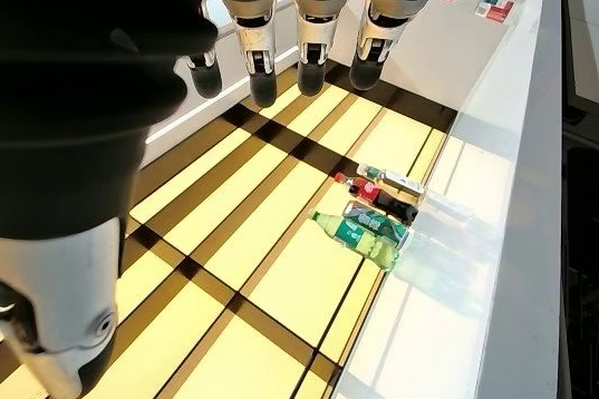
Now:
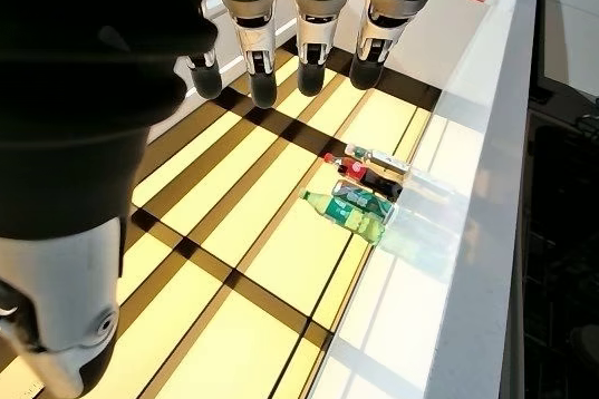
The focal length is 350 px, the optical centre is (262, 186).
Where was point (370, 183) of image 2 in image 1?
[384, 205]
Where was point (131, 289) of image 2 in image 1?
[131, 307]
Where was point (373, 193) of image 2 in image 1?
[386, 215]
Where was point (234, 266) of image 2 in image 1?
[238, 290]
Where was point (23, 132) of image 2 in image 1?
on the gripper
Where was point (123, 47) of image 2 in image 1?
on the gripper
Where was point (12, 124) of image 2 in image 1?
on the gripper
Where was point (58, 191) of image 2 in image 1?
on the gripper
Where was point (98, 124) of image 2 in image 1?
on the gripper
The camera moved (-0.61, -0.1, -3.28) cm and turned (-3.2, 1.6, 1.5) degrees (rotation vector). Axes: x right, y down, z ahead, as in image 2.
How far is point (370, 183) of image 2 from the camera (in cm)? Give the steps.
Match in image 1: (384, 205)
Lens distortion: small
Corrected for the turn = (384, 205) rotated by (3.2, -1.6, -1.5) degrees = (373, 182)
Parallax in x = 373 - 370 = 3 px, too small to triangulate
Estimated depth ~ 86.6 cm
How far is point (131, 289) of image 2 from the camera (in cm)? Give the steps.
Match in image 1: (131, 307)
Lens distortion: small
Corrected for the turn = (131, 307) rotated by (3.2, -1.6, -1.5) degrees = (125, 290)
Parallax in x = 125 - 131 = -6 px, too small to triangulate
Estimated depth ~ 78.8 cm
